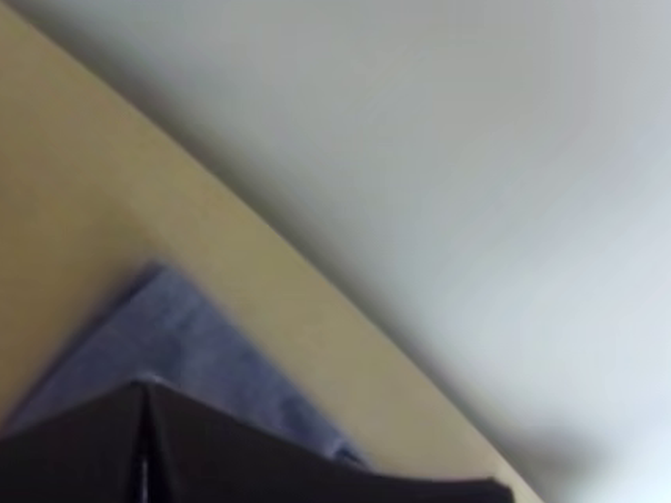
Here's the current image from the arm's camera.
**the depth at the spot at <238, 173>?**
47.8 cm.

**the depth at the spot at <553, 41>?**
35.4 cm.

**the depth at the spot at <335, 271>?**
53.5 cm.

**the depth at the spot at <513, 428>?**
65.9 cm.

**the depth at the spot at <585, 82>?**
36.8 cm.

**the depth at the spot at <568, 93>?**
37.8 cm.

